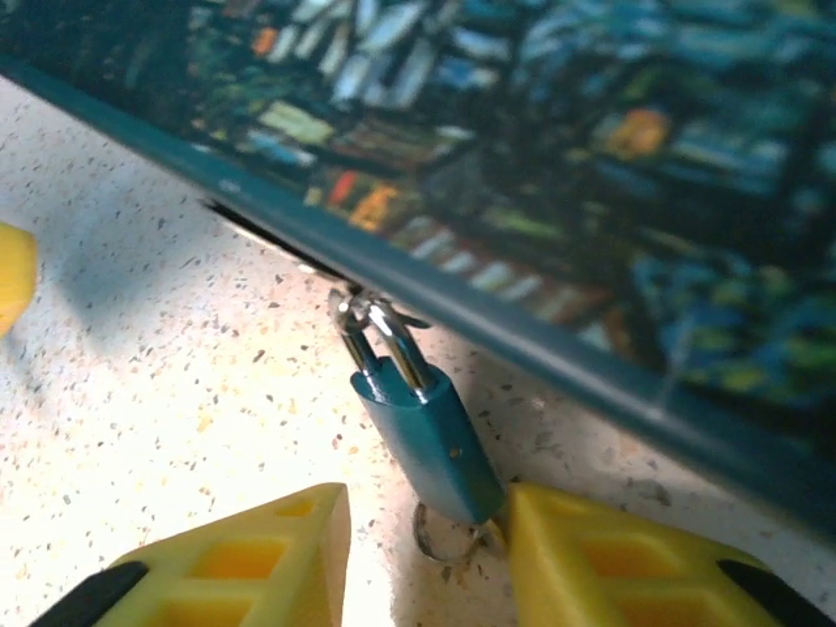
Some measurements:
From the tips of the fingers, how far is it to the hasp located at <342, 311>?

1.7 inches

